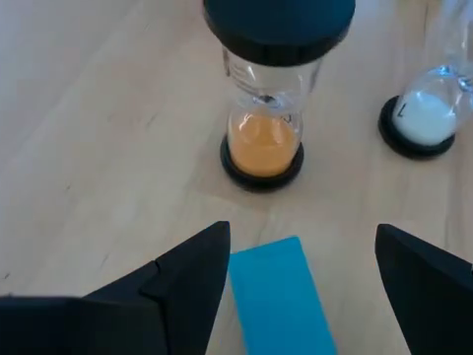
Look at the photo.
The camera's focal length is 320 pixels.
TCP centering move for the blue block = 0.7 cm left; 4.0 cm down.
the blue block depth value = 13.4 cm.
